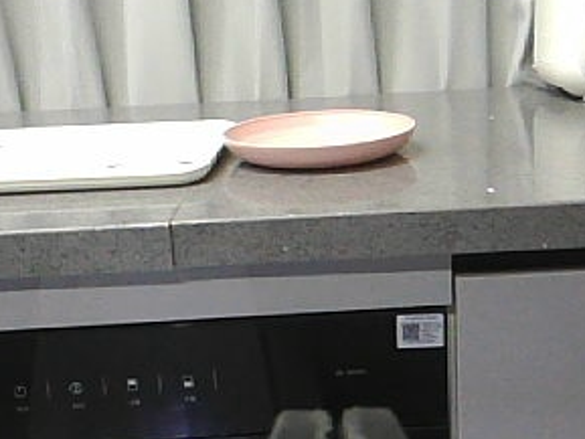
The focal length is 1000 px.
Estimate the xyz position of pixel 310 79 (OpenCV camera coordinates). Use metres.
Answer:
(0.026, -0.200, 1.442)

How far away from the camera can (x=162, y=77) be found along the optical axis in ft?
4.691

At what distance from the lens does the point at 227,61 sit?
1.439 meters

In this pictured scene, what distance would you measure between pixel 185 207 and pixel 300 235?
4.39 inches

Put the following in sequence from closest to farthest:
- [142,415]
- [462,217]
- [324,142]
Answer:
[462,217]
[142,415]
[324,142]

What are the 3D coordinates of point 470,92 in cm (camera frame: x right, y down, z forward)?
(24.7, -17.6, 138.2)

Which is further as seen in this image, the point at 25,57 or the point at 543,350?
the point at 25,57

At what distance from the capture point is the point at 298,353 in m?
0.855

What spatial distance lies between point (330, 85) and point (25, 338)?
0.706 m

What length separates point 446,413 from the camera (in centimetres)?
86.8

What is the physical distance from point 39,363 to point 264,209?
233mm

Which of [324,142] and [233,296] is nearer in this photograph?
[233,296]

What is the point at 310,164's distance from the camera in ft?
3.104

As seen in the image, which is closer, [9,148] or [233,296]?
[233,296]

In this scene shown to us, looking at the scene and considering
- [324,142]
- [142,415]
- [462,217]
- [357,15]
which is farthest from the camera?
[357,15]

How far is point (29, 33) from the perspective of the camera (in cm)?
144.2

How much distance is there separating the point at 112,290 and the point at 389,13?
0.732m

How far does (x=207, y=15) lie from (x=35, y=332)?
690mm

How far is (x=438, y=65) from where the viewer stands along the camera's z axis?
55.88 inches

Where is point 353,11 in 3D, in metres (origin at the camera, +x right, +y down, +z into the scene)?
(0.084, -0.288, 1.390)

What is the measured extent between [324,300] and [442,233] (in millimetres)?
115

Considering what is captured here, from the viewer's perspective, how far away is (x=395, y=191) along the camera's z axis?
34.18 inches

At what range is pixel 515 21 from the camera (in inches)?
55.05
